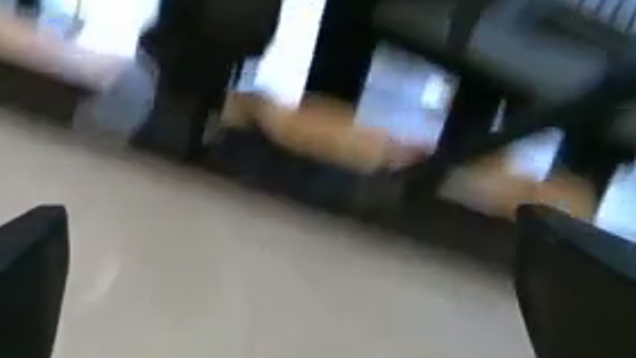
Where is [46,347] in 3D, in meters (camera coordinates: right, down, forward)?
(-0.036, 0.022, 0.096)

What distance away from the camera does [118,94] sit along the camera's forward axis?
2.045 feet

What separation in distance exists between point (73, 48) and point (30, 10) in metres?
1.848

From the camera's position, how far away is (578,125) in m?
0.503

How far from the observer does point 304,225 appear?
56.6cm

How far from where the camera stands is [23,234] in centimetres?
9.0

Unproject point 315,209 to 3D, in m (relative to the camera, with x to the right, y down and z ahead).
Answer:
(-0.004, 0.022, 0.568)

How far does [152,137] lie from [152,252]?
115mm

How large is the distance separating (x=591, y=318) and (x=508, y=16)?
0.836 metres

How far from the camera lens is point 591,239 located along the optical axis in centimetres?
9.6

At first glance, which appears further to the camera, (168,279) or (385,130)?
(385,130)

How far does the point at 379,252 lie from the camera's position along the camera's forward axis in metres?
0.561

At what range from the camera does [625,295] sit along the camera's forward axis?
0.280 feet

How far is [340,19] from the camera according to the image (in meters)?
0.846

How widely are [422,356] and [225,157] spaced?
0.704ft

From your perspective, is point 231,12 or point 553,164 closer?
point 231,12

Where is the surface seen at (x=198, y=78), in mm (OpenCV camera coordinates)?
(-89, -74, 529)

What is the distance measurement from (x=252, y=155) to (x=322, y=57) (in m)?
0.307

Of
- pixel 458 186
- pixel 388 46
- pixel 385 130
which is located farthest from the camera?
pixel 388 46

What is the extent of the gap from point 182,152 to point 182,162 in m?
0.014

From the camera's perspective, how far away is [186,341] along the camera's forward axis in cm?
44.5

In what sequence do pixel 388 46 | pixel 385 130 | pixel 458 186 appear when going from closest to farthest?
pixel 458 186 < pixel 385 130 < pixel 388 46

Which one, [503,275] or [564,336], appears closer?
[564,336]
